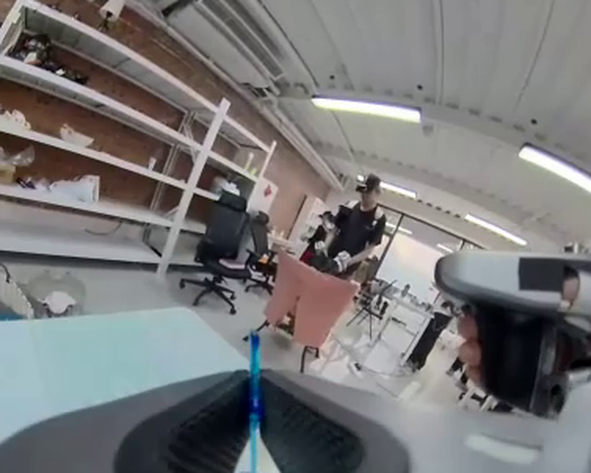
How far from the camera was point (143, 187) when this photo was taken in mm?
2302

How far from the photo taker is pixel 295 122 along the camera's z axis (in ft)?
13.705

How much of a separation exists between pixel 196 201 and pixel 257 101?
166.7 cm

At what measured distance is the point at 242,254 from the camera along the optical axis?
9.097 feet

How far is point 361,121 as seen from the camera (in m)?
3.368

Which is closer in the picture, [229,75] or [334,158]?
[229,75]

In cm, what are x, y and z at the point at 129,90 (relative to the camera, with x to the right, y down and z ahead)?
(-155.3, -151.8, 180.6)

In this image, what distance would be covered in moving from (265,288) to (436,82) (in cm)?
317.0

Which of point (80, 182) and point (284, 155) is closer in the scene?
point (80, 182)

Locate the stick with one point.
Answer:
(254,411)

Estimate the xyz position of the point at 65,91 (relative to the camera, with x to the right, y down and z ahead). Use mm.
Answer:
(-1708, -1223, 1176)

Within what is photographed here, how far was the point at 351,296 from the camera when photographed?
1.591 metres

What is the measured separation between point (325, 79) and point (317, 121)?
122.1 centimetres

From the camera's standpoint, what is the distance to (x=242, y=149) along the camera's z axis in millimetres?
3298

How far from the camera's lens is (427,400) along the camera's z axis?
2212 mm

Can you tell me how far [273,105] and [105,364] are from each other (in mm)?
3495

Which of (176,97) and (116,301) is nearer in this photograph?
(116,301)

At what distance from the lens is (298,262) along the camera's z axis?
1.659 metres
